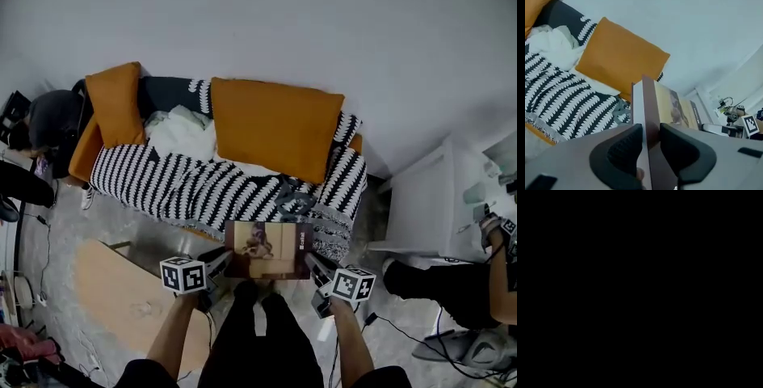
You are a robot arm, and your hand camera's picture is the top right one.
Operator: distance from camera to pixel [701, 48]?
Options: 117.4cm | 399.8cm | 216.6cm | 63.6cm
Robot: 63.6cm
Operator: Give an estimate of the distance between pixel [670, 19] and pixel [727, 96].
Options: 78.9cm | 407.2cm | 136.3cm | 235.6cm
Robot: 136.3cm
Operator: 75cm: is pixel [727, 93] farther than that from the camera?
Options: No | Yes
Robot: Yes
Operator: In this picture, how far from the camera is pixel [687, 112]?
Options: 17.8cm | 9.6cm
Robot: 17.8cm
